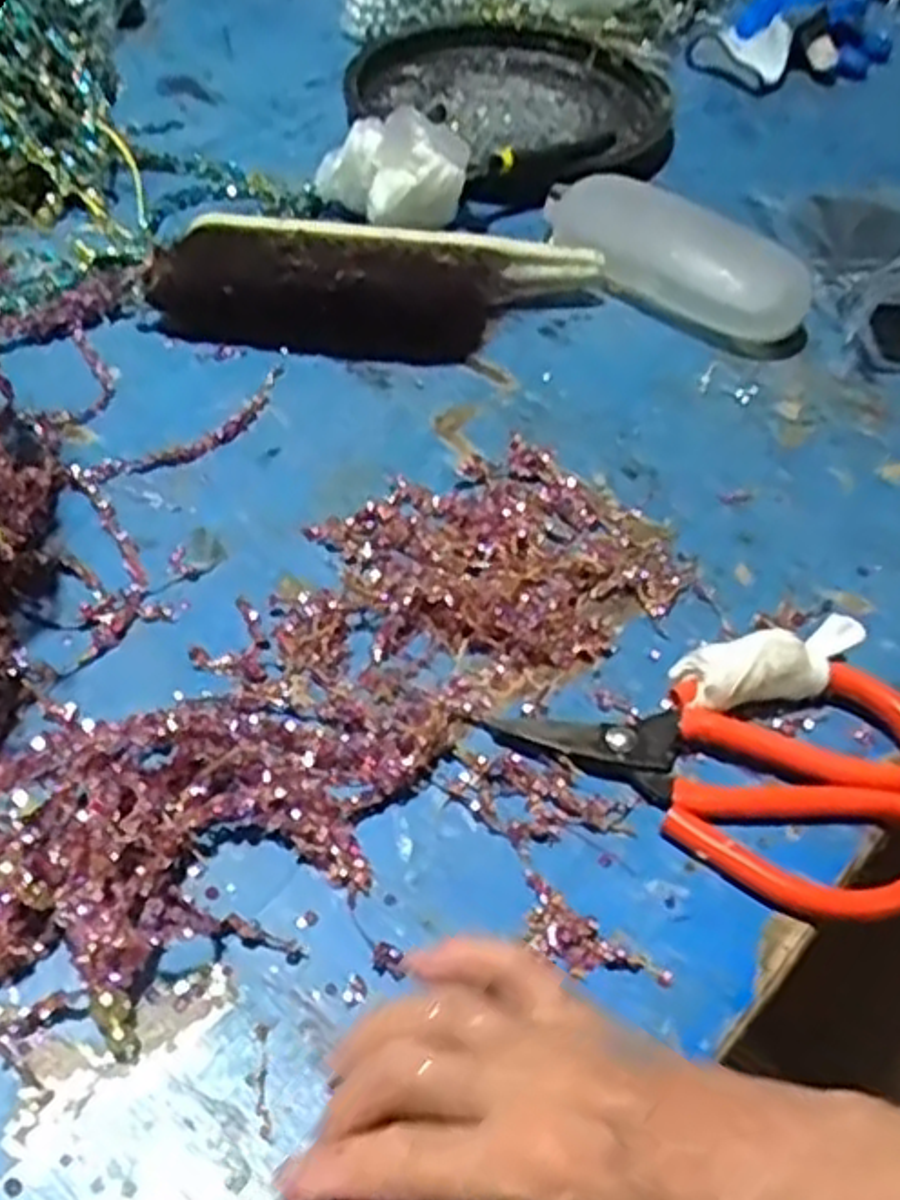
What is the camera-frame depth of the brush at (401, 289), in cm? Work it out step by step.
Edges: (160, 249), (595, 286)
Real size across the line of sight: about 24.0 cm
Apparent size = sqrt((595 - 160)^2 + (286 - 249)^2) = 437 px
Focal length: about 1070 px
Depth = focal length * real size / apparent size = 1070 * 24.0 / 437 = 58.8 cm
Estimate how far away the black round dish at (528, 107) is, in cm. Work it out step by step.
Edges: (347, 117), (674, 117)
Real size across the line of sight: about 23.1 cm
Apparent size = 674 - 347 = 327 px
Depth = focal length * real size / apparent size = 1070 * 23.1 / 327 = 75.6 cm
